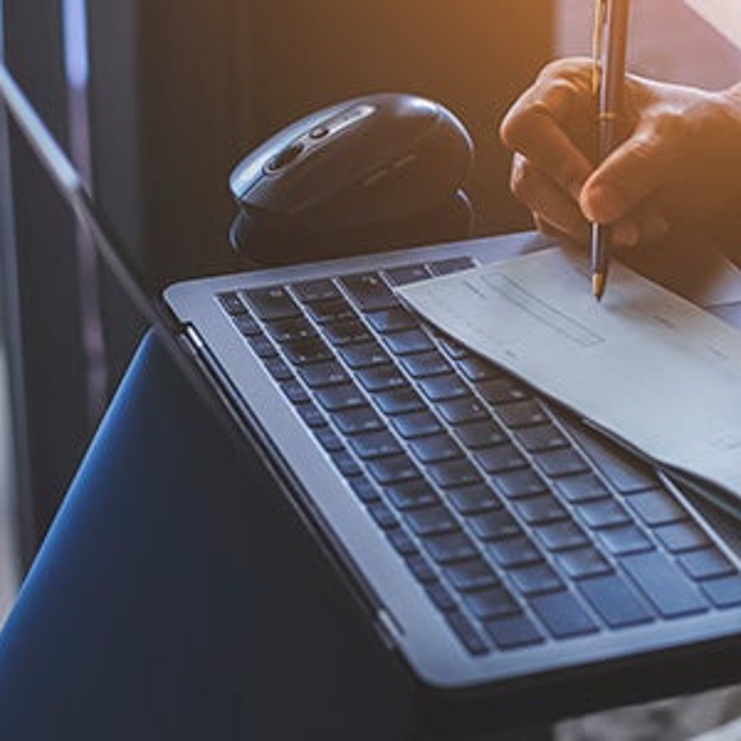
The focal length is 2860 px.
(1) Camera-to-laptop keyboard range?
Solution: Roughly 984 mm.
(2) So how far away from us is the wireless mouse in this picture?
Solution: Roughly 1140 mm from the viewpoint.
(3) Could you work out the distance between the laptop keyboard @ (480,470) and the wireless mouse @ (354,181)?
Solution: approx 200 mm
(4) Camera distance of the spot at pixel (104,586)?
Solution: The spot at pixel (104,586) sits about 1056 mm away.
